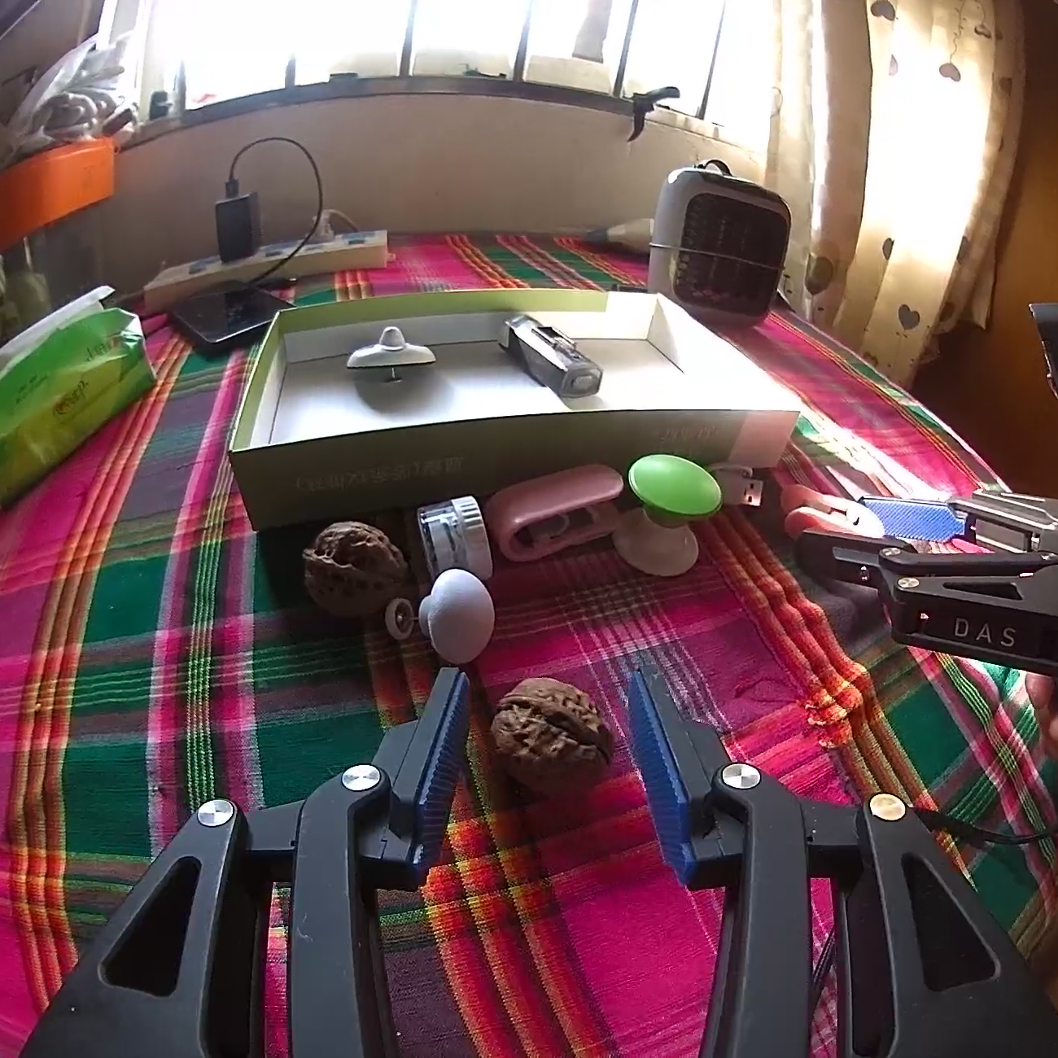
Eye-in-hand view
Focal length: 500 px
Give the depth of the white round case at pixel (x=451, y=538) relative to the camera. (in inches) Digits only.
5.7
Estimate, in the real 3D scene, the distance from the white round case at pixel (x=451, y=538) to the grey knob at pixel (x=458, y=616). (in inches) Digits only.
1.0
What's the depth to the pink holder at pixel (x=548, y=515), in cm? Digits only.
16.2
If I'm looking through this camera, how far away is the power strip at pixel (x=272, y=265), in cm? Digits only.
35.9
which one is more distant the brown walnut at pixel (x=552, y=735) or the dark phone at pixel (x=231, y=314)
dark phone
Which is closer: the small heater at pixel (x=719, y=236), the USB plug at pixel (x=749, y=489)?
USB plug
